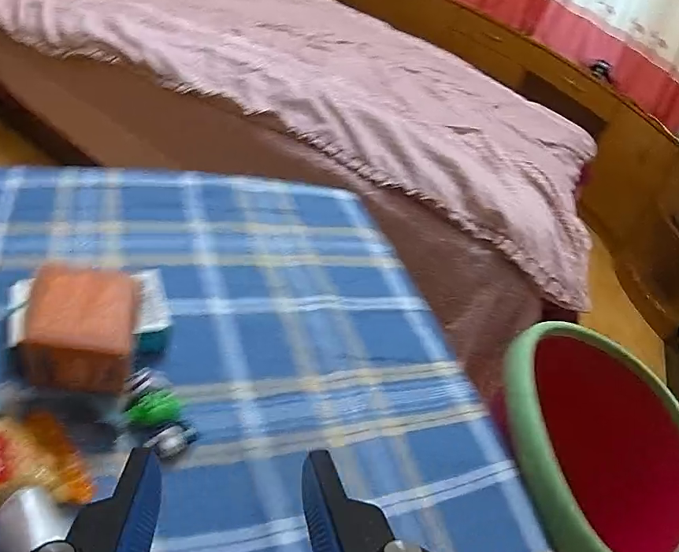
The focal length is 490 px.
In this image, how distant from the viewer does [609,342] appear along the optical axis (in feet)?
1.399

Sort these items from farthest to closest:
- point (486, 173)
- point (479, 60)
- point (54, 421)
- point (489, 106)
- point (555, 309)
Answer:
1. point (479, 60)
2. point (489, 106)
3. point (486, 173)
4. point (555, 309)
5. point (54, 421)

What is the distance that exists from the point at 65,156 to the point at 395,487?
1324 mm

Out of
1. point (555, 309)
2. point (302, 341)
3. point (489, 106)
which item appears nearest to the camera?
point (302, 341)

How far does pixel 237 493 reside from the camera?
21.4cm

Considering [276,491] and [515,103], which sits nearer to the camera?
[276,491]

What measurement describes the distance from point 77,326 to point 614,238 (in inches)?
116.40

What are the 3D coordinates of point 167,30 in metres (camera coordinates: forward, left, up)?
(1.040, 0.388, 0.625)

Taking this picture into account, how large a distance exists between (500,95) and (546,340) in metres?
1.575

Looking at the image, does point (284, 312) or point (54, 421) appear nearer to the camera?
point (54, 421)

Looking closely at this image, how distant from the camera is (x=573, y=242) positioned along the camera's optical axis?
2.540 ft

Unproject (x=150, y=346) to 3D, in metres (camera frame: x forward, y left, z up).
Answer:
(0.251, 0.104, -0.038)

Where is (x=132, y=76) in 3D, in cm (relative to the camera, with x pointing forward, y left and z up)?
(94.1, 43.0, 45.7)

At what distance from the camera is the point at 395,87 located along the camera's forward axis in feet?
3.871

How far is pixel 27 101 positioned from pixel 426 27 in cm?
249.6

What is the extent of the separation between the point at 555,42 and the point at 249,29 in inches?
93.24

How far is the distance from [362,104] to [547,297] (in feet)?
1.595

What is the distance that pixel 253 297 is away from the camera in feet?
1.064

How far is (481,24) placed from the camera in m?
2.688

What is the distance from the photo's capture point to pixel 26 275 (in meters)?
0.264

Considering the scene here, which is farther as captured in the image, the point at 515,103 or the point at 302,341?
the point at 515,103

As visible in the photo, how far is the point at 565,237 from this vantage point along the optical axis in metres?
0.775

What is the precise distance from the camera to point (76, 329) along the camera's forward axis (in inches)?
7.03
